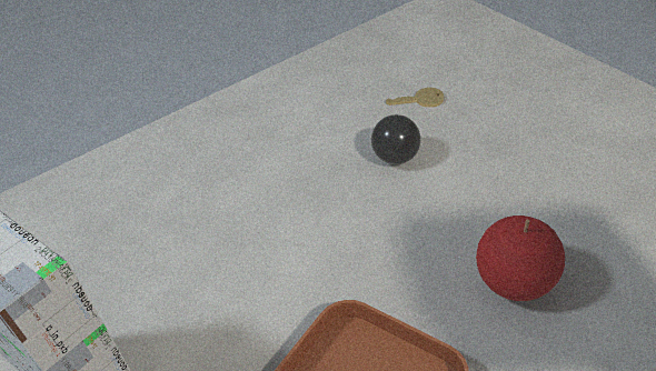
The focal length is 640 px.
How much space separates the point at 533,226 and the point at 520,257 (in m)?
0.026

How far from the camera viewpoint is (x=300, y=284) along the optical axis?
0.474 m

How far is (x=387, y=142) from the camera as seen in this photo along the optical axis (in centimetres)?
53.3

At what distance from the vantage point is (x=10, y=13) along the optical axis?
2156mm

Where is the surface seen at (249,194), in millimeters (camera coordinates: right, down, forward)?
(-66, 8, 548)

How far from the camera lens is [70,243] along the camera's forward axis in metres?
0.523

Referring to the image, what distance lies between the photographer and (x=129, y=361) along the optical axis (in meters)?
0.439

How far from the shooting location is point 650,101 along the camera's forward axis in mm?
597

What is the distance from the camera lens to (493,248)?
424 mm

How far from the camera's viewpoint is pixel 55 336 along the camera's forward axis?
1.036 feet

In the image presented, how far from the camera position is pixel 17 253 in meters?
0.309

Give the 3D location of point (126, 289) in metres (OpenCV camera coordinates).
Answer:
(-0.150, 0.077, 0.485)

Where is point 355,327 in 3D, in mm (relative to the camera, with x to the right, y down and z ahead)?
(19, 98, 440)
